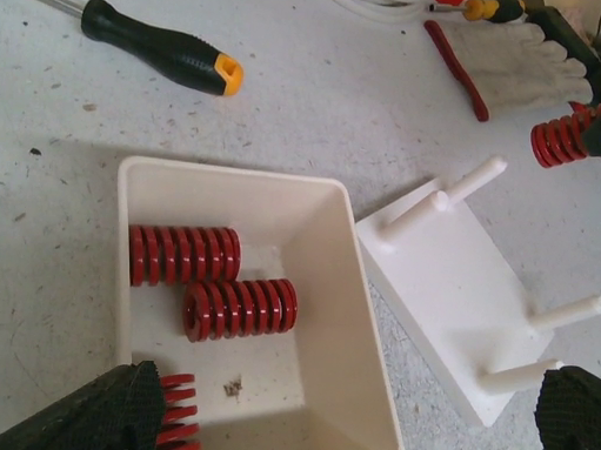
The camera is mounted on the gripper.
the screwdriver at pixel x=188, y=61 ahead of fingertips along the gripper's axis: 22.9 cm
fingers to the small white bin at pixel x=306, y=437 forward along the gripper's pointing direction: 10.0 cm
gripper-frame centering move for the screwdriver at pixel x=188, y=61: 10.5 cm left, then 4.5 cm up
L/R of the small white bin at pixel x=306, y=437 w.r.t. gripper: left
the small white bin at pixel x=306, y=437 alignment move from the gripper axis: 2.6 cm left, then 13.1 cm down
